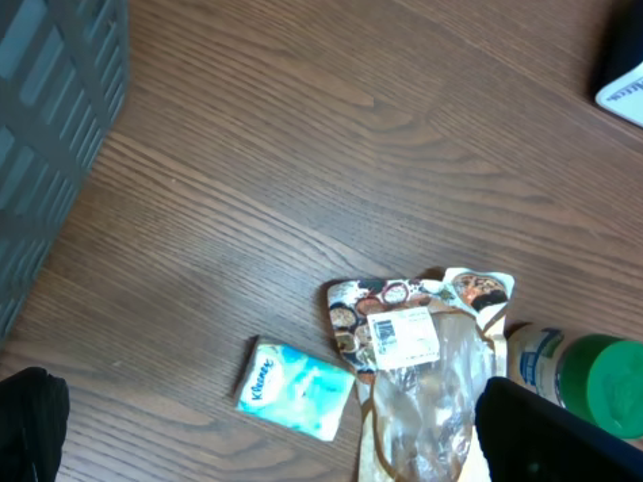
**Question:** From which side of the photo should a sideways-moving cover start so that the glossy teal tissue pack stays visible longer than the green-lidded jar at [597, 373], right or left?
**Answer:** right

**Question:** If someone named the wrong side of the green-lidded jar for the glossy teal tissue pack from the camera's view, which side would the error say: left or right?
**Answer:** right

